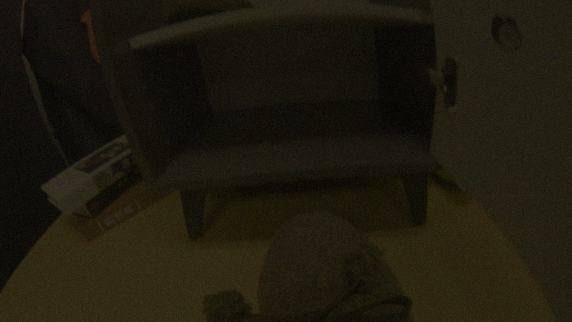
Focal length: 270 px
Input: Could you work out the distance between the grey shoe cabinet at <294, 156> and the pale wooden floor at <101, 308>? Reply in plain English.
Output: distance from the grey shoe cabinet at <294, 156> to the pale wooden floor at <101, 308> is roughly 34.1 cm
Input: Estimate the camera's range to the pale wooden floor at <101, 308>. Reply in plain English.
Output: The camera is separated from the pale wooden floor at <101, 308> by 23.9 cm.
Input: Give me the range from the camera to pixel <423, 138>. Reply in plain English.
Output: From the look of it, pixel <423, 138> is 33.8 cm from the camera.
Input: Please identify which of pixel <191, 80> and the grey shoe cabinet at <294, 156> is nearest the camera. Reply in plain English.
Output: The nearer to the camera, of pixel <191, 80> and the grey shoe cabinet at <294, 156>, is the grey shoe cabinet at <294, 156>.
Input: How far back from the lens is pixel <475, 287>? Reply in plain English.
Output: Pixel <475, 287> lies at roughly 22.9 cm from the camera.
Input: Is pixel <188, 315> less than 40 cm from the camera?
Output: Yes
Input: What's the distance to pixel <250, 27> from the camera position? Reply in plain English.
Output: The z-distance from the camera to pixel <250, 27> is 36.7 cm.
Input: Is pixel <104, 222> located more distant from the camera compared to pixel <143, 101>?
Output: Yes
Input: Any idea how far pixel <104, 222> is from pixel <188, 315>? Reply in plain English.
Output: The actual distance between pixel <104, 222> and pixel <188, 315> is close to 29.6 cm.
